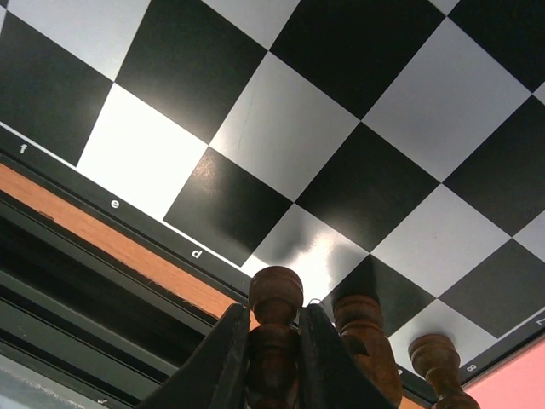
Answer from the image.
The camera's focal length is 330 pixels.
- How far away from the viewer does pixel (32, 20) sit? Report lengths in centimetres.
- about 8.9 centimetres
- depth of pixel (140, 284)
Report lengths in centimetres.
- about 17.5 centimetres
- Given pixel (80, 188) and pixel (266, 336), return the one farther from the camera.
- pixel (80, 188)
